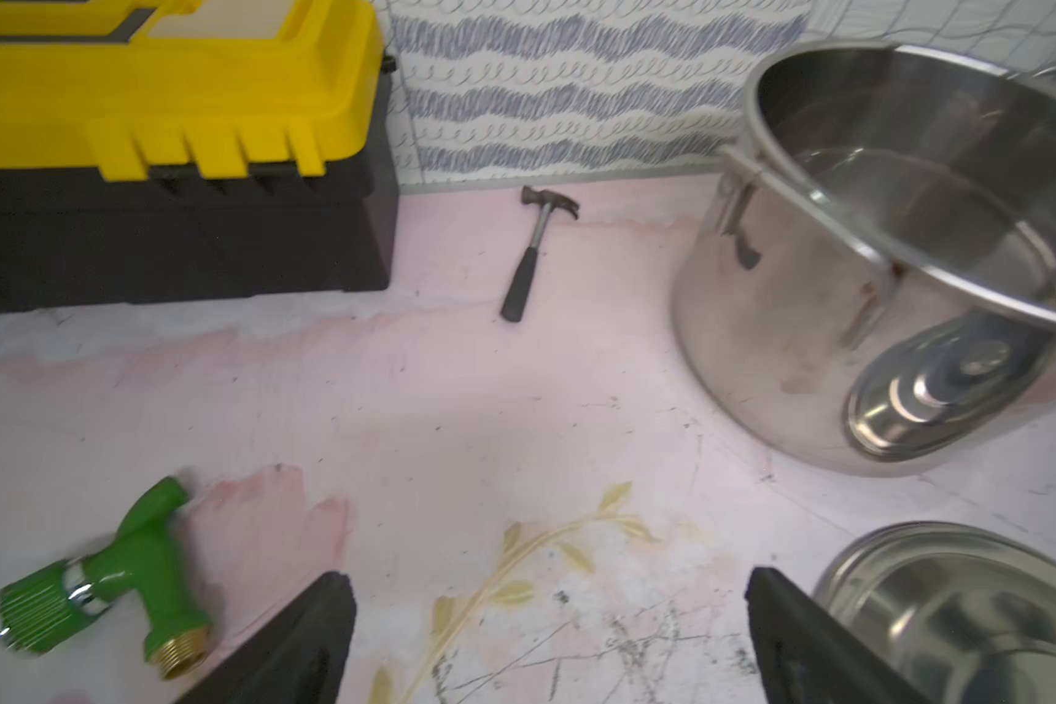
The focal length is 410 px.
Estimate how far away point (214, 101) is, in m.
0.226
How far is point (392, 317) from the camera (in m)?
0.357
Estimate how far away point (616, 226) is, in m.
0.438
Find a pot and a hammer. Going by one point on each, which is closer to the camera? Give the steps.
Pot: at (910, 290), depth ≈ 17.5 cm
Hammer: at (546, 198), depth ≈ 43.5 cm
Comparison: 17.5 < 43.5
Answer: pot
